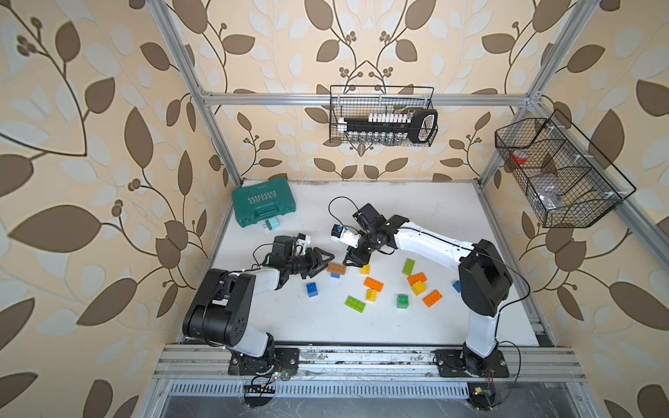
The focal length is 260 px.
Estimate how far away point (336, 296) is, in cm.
89.0
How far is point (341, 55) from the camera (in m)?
0.835
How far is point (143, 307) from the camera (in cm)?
70.2
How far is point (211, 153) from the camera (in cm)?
106.2
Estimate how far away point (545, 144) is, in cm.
84.5
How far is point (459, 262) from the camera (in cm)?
50.7
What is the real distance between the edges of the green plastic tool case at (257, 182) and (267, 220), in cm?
19.3
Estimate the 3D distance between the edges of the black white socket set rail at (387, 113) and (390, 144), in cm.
11.0
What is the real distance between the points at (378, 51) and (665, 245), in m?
0.861
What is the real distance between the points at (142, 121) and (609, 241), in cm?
127.2
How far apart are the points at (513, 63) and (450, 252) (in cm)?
74.0
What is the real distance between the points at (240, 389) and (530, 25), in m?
1.359
